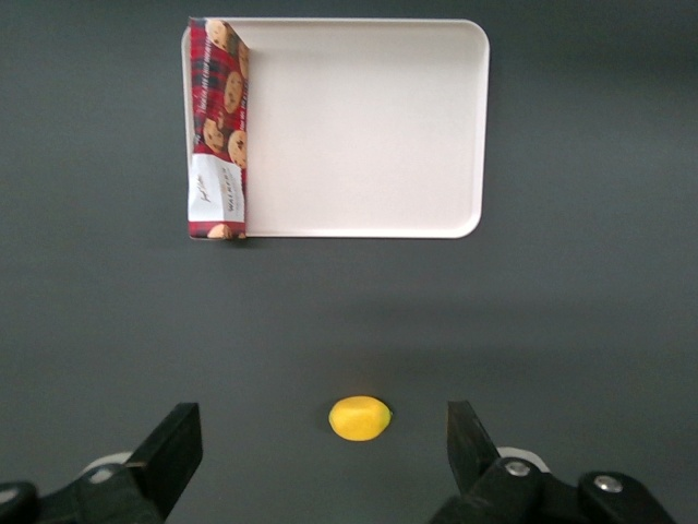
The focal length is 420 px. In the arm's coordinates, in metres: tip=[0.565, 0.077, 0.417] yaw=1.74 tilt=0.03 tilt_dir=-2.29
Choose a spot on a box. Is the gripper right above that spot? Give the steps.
Box: at (215, 126)
Where the gripper would land: (347, 263)
Error right in the picture: about -0.143 m
Error up in the picture: about 0.165 m
Picture right, in the arm's axes = (cos(yaw), sin(yaw)) = (cos(1.74), sin(1.74)) = (-0.168, 0.986)
Picture up, in the arm's axes = (-sin(yaw), cos(yaw)) = (-0.986, -0.168)
Move = error right * picture right + error up * picture up = -0.143 * (-0.168, 0.986) + 0.165 * (-0.986, -0.168) = (-0.139, -0.169) m
Target = tip + move = (0.565, 0.077) + (-0.139, -0.169) = (0.426, -0.092) m
Length of the move = sqrt((-0.139)^2 + (-0.169)^2) = 0.219 m
Lined up (within 0.02 m)? 0.219 >= 0.02, so no
